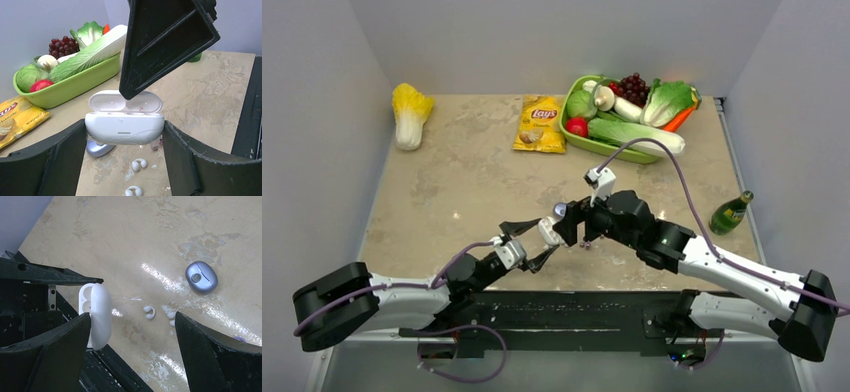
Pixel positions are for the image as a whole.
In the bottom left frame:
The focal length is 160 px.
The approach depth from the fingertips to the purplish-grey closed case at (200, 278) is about 13 cm.
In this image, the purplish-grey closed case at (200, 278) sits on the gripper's right.
